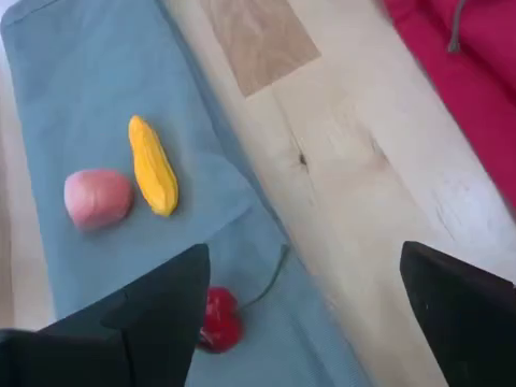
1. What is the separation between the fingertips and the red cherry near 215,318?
48 mm.
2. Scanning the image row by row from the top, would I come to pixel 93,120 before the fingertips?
Yes.
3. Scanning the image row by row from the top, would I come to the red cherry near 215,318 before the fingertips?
No.
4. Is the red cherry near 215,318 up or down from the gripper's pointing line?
Down.
